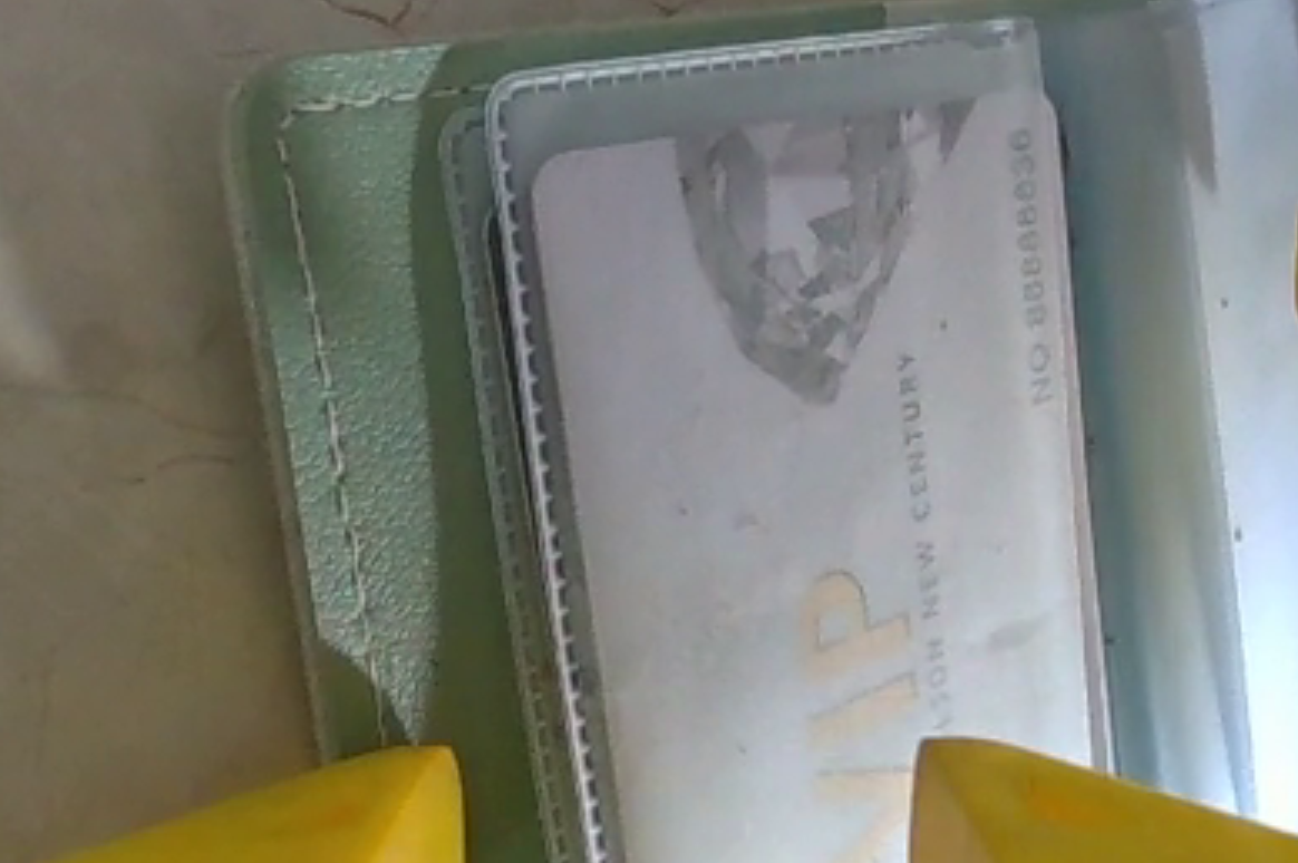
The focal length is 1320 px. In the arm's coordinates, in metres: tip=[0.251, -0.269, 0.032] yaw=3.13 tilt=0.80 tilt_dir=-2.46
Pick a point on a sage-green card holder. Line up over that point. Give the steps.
Sage-green card holder: at (362, 175)
Spot straight below the gripper: (652, 798)
Offset right in the picture ≈ -0.018 m
Offset up in the picture ≈ 0.045 m
Picture right, in the arm's axes = (cos(yaw), sin(yaw)) = (cos(3.13), sin(3.13)) = (-1.000, 0.012)
Picture up, in the arm's axes = (-sin(yaw), cos(yaw)) = (-0.012, -1.000)
Move = offset right × picture right + offset up × picture up = -0.018 × (-1.000, 0.012) + 0.045 × (-0.012, -1.000) = (0.017, -0.045) m
Goal = tip + move = (0.251, -0.269) + (0.017, -0.045) = (0.268, -0.314) m
Distance to move = √(0.017² + (-0.045)²) = 0.048 m
Lined up already (within 0.02 m)? 0.048 ≥ 0.02, so no
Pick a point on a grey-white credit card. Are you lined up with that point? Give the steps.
Grey-white credit card: at (807, 319)
Spot straight below the gripper: (652, 798)
Offset right in the picture ≈ 0.015 m
Offset up in the picture ≈ 0.035 m
Picture right, in the arm's axes = (cos(yaw), sin(yaw)) = (cos(3.13), sin(3.13)) = (-1.000, 0.012)
Picture up, in the arm's axes = (-sin(yaw), cos(yaw)) = (-0.012, -1.000)
Move = offset right × picture right + offset up × picture up = 0.015 × (-1.000, 0.012) + 0.035 × (-0.012, -1.000) = (-0.015, -0.035) m
Goal = tip + move = (0.251, -0.269) + (-0.015, -0.035) = (0.236, -0.304) m
Distance to move = √((-0.015)² + (-0.035)²) = 0.038 m
Lined up (within 0.02 m)? 0.038 ≥ 0.02, so no
